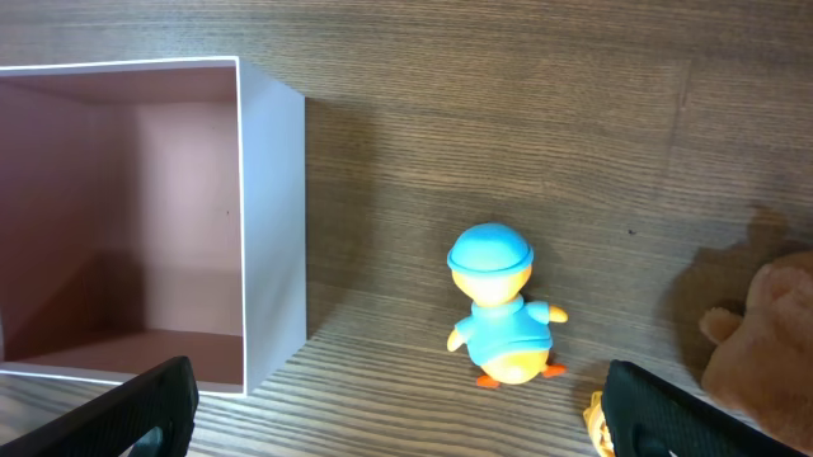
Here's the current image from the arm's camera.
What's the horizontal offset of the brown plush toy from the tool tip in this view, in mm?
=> right 195 millimetres
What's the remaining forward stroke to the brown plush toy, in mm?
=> 100 millimetres
